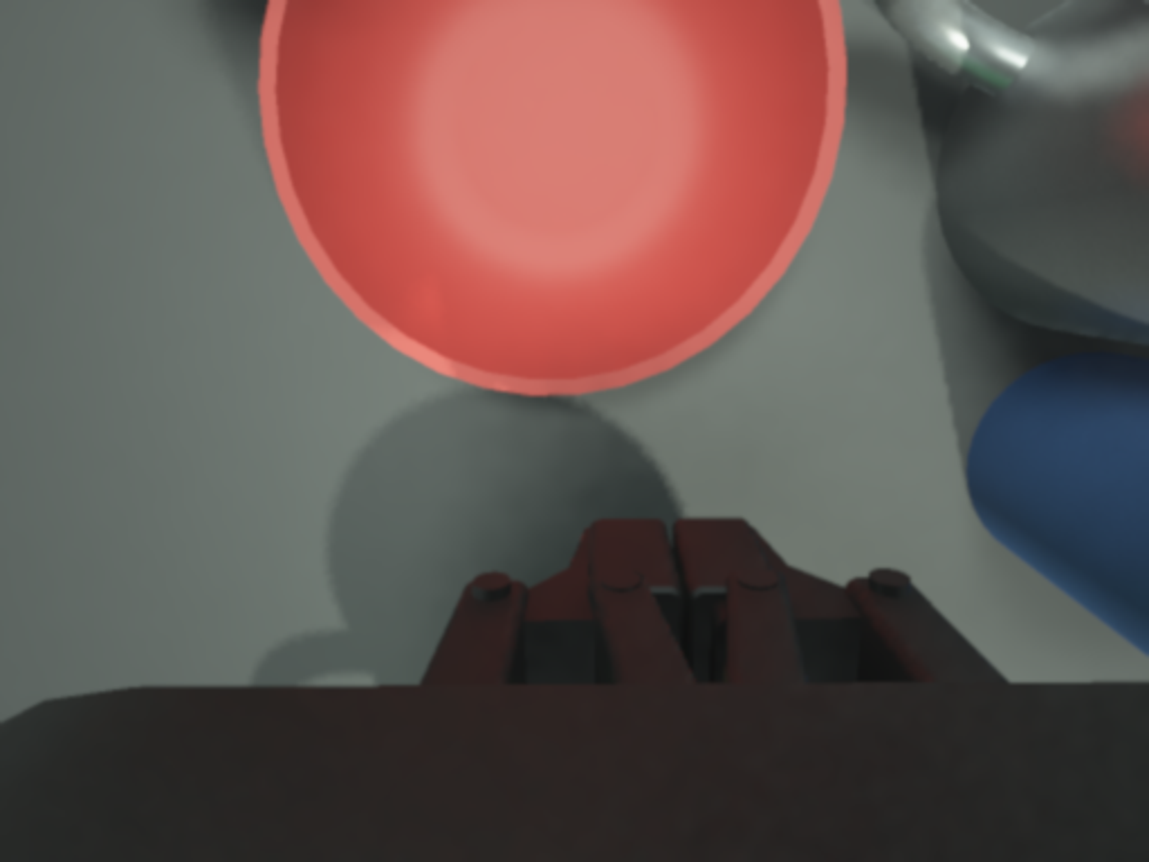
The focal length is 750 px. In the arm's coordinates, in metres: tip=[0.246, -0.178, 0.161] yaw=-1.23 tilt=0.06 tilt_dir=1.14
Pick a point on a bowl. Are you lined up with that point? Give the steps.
Bowl: pixel (553, 171)
Where the gripper would land: (655, 475)
Offset right in the image ≈ -0.021 m
Offset up in the image ≈ 0.067 m
Image right, in the arm's axes = (cos(yaw), sin(yaw)) = (cos(-1.23), sin(-1.23)) = (0.334, -0.942)
Image up, in the arm's axes = (-sin(yaw), cos(yaw)) = (0.942, 0.334)
Move = offset right × image right + offset up × image up = -0.021 × (0.334, -0.942) + 0.067 × (0.942, 0.334) = (0.056, 0.042) m
New position = tip + move = (0.246, -0.178) + (0.056, 0.042) = (0.302, -0.136) m
Length of the move = √(0.056² + 0.042²) = 0.070 m
Lined up (within 0.02 m)? 0.070 ≥ 0.02, so no
